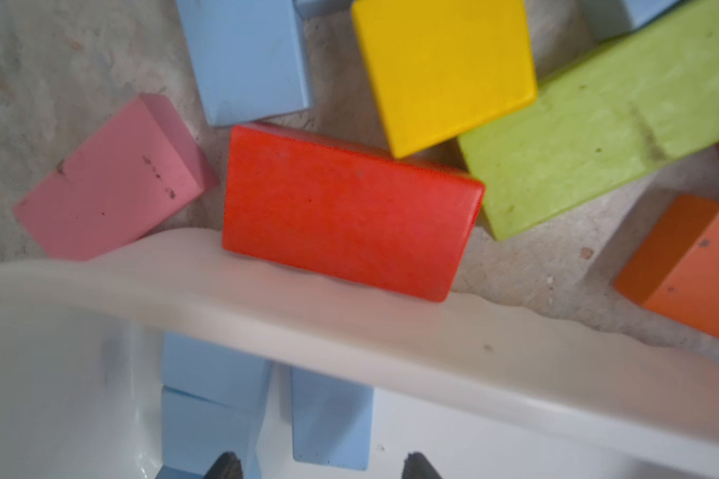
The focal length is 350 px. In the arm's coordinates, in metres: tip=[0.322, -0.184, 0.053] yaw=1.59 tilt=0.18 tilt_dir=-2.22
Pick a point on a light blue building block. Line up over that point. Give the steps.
Light blue building block: at (240, 21)
Going straight down, the gripper lands at: (331, 411)
Gap right in the image ≈ -0.022 m
Gap up in the image ≈ 0.101 m
Image right, in the arm's axes = (cos(yaw), sin(yaw)) = (cos(1.59), sin(1.59)) = (-0.019, 1.000)
Image up, in the arm's axes = (-sin(yaw), cos(yaw)) = (-1.000, -0.019)
Move = gap right · image right + gap up · image up = -0.022 · (-0.019, 1.000) + 0.101 · (-1.000, -0.019) = (-0.101, -0.024) m
Goal = tip + move = (0.322, -0.184) + (-0.101, -0.024) = (0.221, -0.208) m
Distance to move = √((-0.101)² + (-0.024)²) = 0.104 m
Already lined up (within 0.02 m)? 0.104 ≥ 0.02, so no
